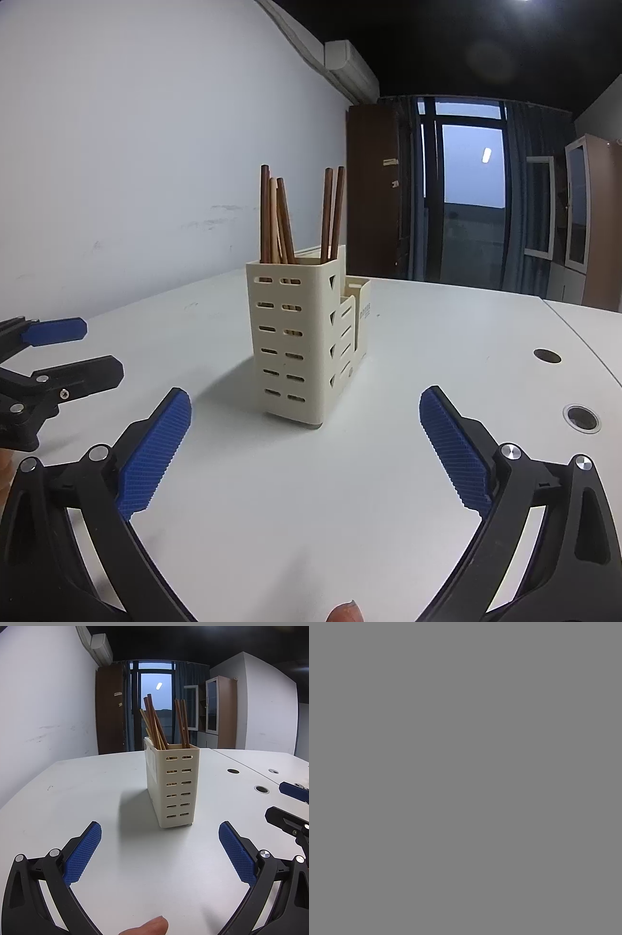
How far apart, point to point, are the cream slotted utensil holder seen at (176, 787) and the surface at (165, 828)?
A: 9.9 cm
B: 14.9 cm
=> A: 9.9 cm
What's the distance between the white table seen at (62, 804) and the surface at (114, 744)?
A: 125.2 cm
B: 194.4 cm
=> B: 194.4 cm
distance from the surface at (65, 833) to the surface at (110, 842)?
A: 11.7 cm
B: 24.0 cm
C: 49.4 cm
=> A: 11.7 cm
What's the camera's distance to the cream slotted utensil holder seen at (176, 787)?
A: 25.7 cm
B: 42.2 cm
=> A: 25.7 cm
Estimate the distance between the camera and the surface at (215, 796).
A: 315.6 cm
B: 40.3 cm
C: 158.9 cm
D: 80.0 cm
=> B: 40.3 cm
